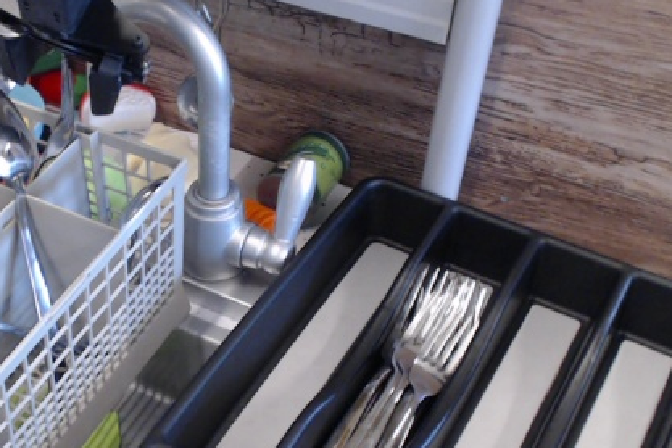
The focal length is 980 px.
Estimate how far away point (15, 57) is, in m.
0.547
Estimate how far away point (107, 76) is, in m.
0.510
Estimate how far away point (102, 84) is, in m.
0.519
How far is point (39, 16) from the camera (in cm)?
48.8
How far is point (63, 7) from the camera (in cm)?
47.1
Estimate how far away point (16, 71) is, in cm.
55.8
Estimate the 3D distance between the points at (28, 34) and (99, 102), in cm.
5.2
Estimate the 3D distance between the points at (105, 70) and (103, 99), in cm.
2.8
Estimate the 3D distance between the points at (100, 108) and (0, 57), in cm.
6.1
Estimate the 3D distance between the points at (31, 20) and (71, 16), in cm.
2.4
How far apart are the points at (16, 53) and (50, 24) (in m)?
0.063
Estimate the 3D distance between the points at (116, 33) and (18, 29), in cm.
5.9
